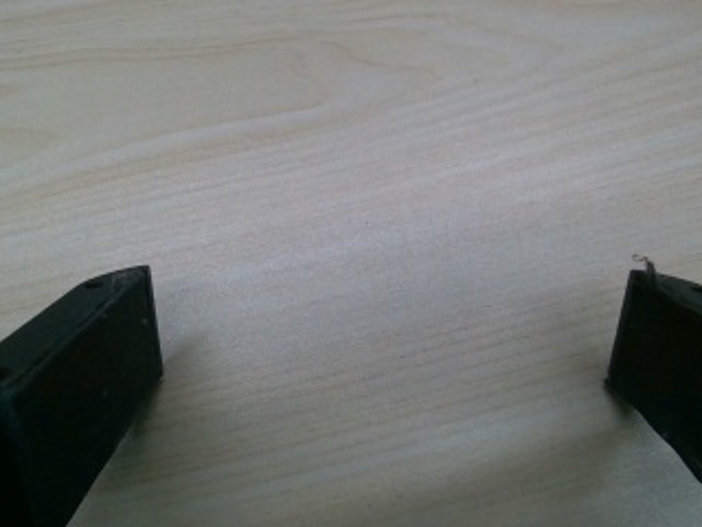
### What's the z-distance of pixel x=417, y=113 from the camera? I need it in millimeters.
128 mm

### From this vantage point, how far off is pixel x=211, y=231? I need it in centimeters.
11.0 cm

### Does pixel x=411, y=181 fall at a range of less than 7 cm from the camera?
no

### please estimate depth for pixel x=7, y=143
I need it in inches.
4.8 in

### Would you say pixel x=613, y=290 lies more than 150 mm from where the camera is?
no

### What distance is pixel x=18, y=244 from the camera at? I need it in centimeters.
10.7 cm

